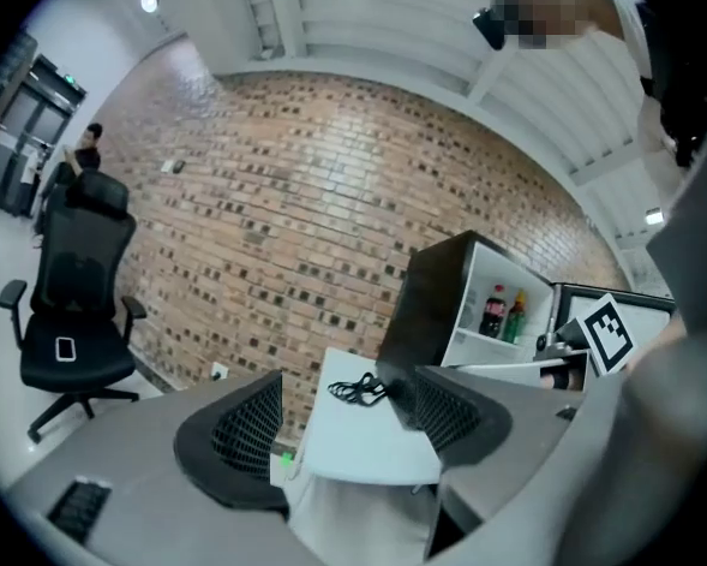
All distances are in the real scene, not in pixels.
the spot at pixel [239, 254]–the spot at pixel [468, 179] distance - 1369 mm
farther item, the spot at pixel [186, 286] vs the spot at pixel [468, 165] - the spot at pixel [468, 165]
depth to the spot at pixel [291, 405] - 803 mm
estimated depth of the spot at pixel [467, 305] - 587 mm
